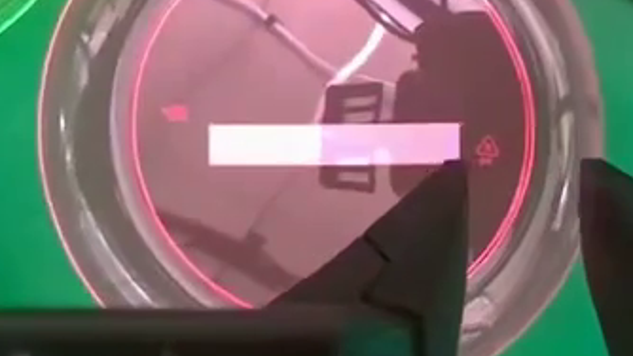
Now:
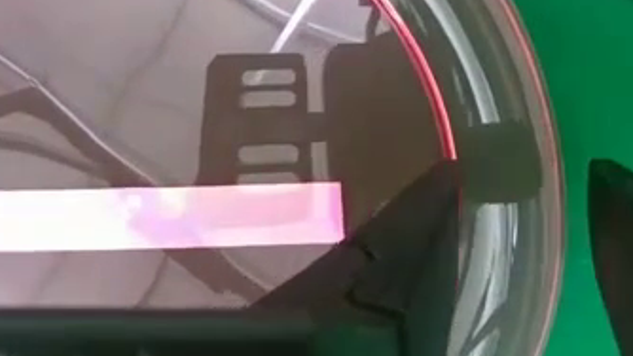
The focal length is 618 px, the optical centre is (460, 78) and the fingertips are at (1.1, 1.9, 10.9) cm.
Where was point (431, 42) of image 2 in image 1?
[516, 33]
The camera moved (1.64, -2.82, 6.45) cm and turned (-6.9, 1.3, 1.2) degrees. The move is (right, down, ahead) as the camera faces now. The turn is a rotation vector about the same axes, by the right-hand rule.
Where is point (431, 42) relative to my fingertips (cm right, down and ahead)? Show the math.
In image 1: (516, 33)
Lens distortion: small
Corrected for the turn = (516, 33) rotated by (6.9, -1.3, -1.2) degrees = (501, -44)
Disparity in y = -44 − 42 = -86 px
Pixels from centre = -44 − 78 = -122 px
Depth = (focal length × move down − pixels from centre × move ahead) ÷ disparity = (618 × (-2.82) − (-122) × 6.45) ÷ (-86) = (-1742.76 − (-786.9)) ÷ (-86) = -955.86 ÷ (-86) = 11.1 cm
Right of the camera = (x − centre x) × depth ÷ focal length = (431 − 460) × 11.1 ÷ 618 = -0.5 cm
Down from the camera = (y − centre y) × depth ÷ focal length = (42 − 78) × 11.1 ÷ 618 = -0.6 cm
Offset = (right, down, depth) − fingertips = (-0.5, -0.6, 11.1) − (1.1, 1.9, 10.9) = (-1.6, -2.5, 0.2) cm
If I closed now, would that point be between the fingertips? no
